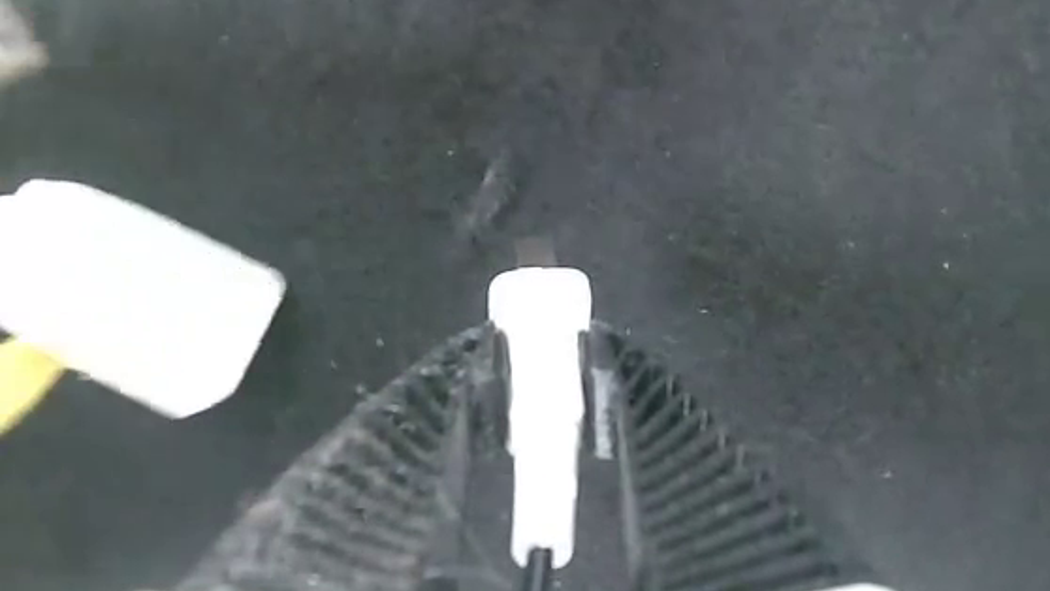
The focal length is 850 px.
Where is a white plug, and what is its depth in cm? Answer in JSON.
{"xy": [540, 307], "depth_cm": 13.1}
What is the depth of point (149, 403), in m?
0.180
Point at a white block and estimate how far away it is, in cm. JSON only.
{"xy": [147, 307], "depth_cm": 15.8}
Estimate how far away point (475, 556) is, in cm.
18.6
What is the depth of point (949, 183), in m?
0.180
